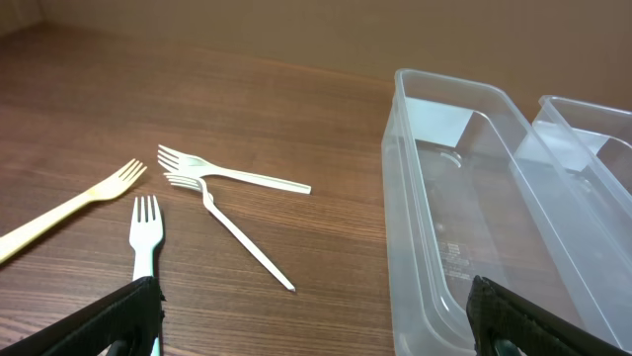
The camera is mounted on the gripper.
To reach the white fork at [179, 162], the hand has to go left.
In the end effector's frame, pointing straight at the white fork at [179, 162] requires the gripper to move down.
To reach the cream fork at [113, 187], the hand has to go left.
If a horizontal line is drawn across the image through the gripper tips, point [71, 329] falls below it.
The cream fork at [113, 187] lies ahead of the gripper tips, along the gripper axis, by 19.7 cm.
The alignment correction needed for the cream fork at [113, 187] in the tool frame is 19.4 cm to the left and 6.8 cm down.
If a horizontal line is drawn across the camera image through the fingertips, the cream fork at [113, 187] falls above it.
